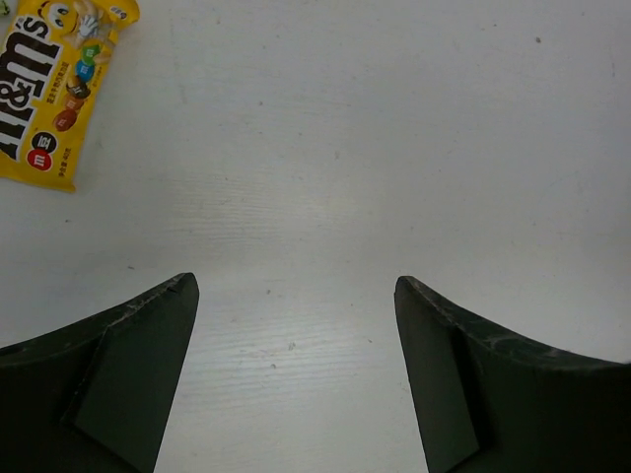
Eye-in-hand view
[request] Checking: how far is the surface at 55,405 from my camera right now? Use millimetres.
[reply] 68 millimetres from the camera.
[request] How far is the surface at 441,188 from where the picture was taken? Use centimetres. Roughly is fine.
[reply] It's about 34 centimetres away.
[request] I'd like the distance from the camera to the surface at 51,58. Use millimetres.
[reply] It's about 221 millimetres away.
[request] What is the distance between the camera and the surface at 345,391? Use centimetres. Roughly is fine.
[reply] The depth is 31 centimetres.
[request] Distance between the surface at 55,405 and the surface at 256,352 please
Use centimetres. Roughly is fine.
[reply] About 22 centimetres, straight-line.
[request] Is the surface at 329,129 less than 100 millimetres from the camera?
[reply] No.
